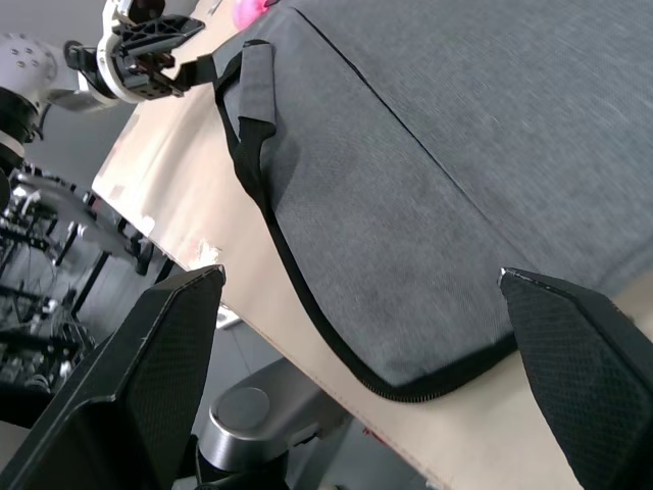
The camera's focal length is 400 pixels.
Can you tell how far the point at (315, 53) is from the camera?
Maybe 258 mm.
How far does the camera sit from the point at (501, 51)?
177 mm, roughly.
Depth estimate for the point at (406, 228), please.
The camera is 179 mm from the point at (406, 228).
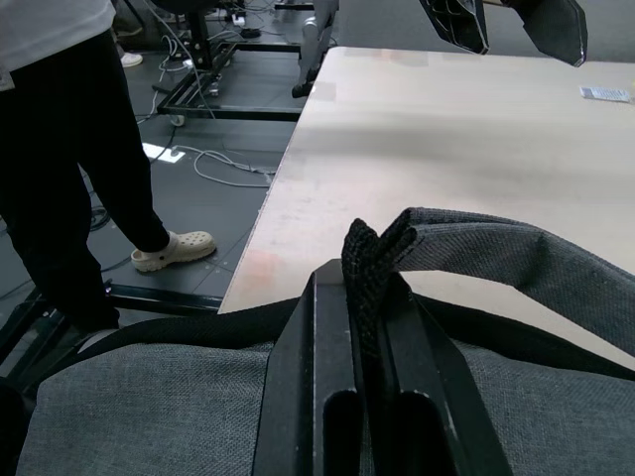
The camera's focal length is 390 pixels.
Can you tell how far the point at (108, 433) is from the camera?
Maybe 121 mm.
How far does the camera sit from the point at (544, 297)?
91 mm, roughly.
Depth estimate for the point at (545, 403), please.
The camera is 110 mm from the point at (545, 403).
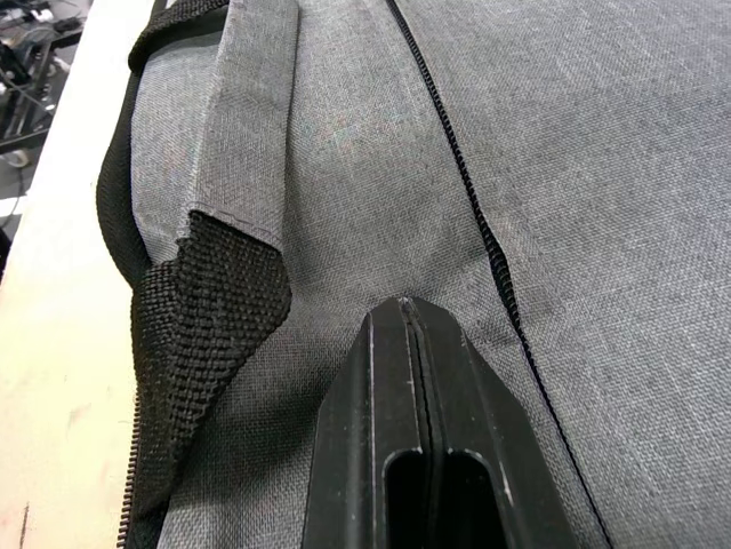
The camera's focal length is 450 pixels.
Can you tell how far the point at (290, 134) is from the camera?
Maybe 111 mm.
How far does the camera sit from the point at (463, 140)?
98 mm, roughly.
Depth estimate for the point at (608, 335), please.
The camera is 81 mm from the point at (608, 335).
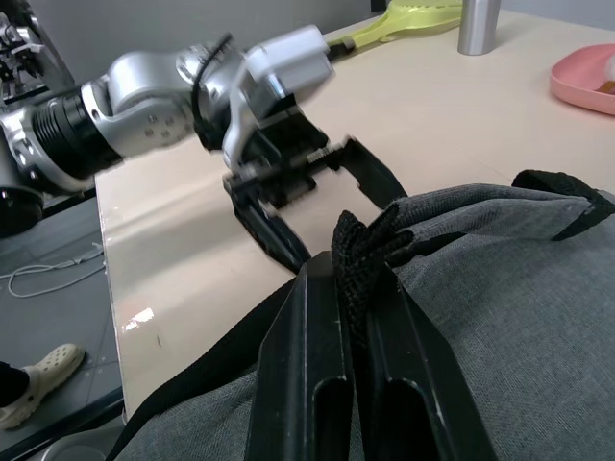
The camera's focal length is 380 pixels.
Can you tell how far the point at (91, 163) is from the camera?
Maybe 277 mm.
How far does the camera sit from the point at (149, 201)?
408 mm, roughly.
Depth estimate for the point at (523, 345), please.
The camera is 114 mm from the point at (523, 345).
